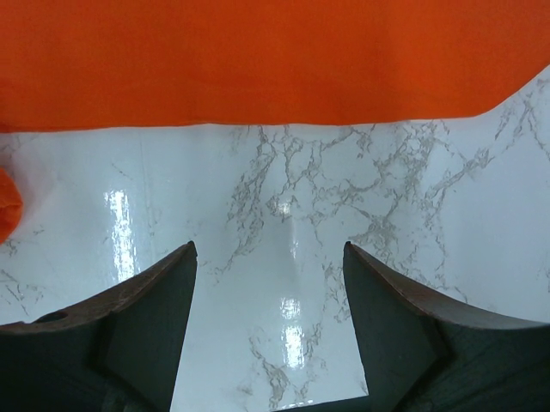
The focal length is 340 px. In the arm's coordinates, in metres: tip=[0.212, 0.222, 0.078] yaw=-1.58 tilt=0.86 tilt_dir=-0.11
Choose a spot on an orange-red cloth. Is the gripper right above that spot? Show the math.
Orange-red cloth: pixel (100, 63)
Where the gripper would land: (257, 237)
Gap right in the picture ≈ -0.092 m
Gap up in the picture ≈ 0.104 m
Picture right, in the arm's axes = (cos(yaw), sin(yaw)) = (cos(-1.58), sin(-1.58)) = (-0.009, -1.000)
Picture up, in the arm's axes = (-sin(yaw), cos(yaw)) = (1.000, -0.009)
Move = gap right * picture right + gap up * picture up = -0.092 * (-0.009, -1.000) + 0.104 * (1.000, -0.009) = (0.105, 0.091) m
Goal = tip + move = (0.212, 0.222) + (0.105, 0.091) = (0.317, 0.313) m
Length of the move = sqrt(0.105^2 + 0.091^2) = 0.139 m
Lined up (within 0.02 m)? 0.139 >= 0.02, so no
